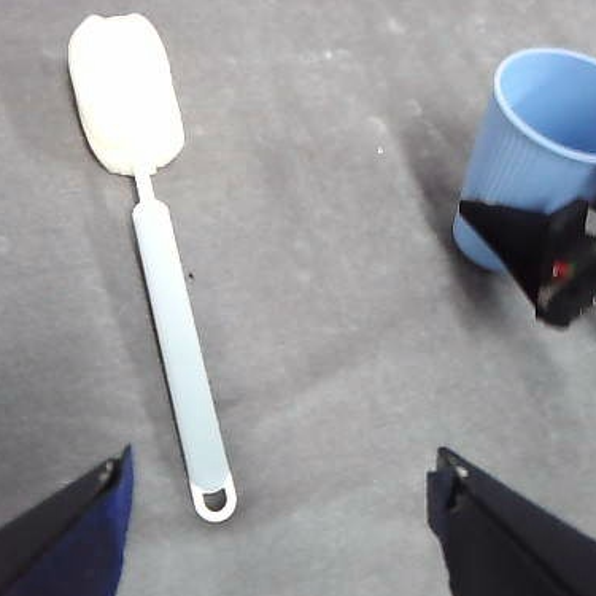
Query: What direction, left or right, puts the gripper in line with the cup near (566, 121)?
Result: Should be right.
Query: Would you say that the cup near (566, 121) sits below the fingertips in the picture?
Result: No.
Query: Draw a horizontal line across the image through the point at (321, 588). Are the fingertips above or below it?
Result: The fingertips appear above the point at (321, 588) in the image.
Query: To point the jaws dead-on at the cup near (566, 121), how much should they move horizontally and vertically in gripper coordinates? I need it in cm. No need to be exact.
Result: The alignment correction needed for the cup near (566, 121) in the gripper's frame is 16 cm to the right and 4 cm up.
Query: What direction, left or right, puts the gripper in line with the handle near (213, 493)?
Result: Should be left.
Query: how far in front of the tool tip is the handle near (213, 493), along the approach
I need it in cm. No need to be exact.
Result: About 17 cm, forward only.
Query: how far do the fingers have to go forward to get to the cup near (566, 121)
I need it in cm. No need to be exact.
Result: 31 cm along the approach axis.
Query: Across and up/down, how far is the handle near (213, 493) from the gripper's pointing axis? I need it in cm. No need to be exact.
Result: Go 3 cm to the left and 12 cm down.
